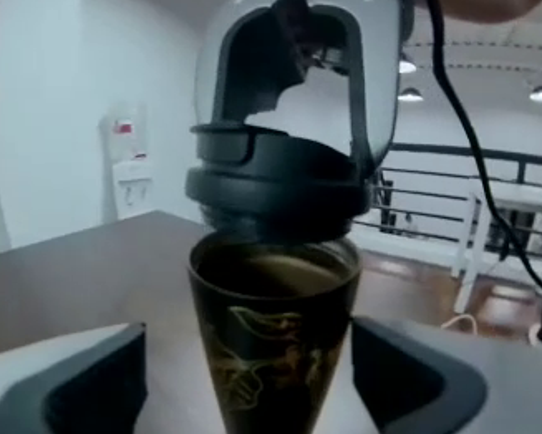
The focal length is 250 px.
> Find the black lid. Give the pixel, then the depth in m.
<274, 186>, 0.076 metres
> Range to the travel cup? [m]
0.102 metres
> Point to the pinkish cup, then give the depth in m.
This image doesn't seem to have a pinkish cup in it.
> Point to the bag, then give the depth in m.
I can't tell, because I don't see any bag.
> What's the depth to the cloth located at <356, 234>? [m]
I don't see any cloth in this image.
